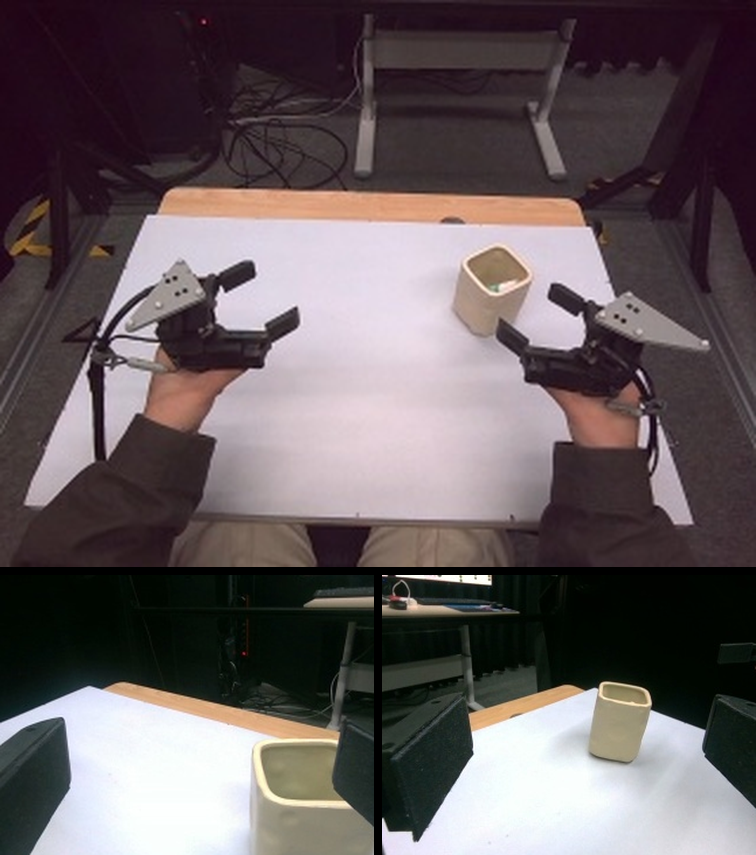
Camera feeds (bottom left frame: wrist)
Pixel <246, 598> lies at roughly 7.1ft from the camera.
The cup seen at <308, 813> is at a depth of 0.6ft.
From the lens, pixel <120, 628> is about 5.0ft away.
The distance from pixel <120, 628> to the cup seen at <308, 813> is 4.9ft.
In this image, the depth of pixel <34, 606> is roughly 3.9ft.
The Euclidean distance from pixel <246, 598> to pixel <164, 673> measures 3.0ft.
